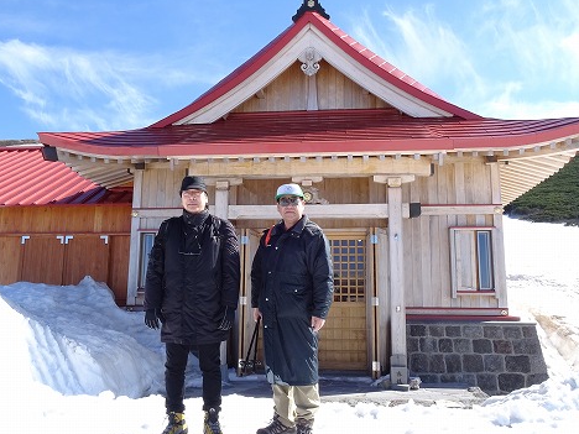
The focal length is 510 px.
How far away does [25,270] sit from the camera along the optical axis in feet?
32.4

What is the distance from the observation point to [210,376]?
3727 mm

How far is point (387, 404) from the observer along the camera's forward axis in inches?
206

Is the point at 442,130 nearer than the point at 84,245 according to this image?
Yes

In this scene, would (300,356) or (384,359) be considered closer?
(300,356)

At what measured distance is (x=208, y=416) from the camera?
371cm

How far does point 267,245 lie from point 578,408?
294 centimetres

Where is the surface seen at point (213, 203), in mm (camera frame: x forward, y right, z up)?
(7774, -1164, 211)

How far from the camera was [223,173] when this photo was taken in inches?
283

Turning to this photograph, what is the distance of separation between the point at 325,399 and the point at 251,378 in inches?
77.3

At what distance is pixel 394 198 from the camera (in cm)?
695

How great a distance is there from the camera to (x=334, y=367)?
8.30m

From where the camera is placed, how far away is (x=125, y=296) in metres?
9.46

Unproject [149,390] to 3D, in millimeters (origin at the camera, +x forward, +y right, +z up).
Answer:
(6136, -1678, -2066)

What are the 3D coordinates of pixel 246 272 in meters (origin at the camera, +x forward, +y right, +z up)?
(7.61, -0.64, -0.83)

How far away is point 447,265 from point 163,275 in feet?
17.2

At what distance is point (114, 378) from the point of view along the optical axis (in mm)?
5751

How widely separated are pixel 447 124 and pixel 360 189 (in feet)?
5.31

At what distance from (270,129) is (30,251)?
225 inches

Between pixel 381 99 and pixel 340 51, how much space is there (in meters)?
1.02

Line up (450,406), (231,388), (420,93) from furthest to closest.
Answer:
(420,93) > (231,388) > (450,406)

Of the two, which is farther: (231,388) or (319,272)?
(231,388)

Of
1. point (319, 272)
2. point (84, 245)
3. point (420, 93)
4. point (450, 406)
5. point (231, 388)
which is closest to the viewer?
point (319, 272)
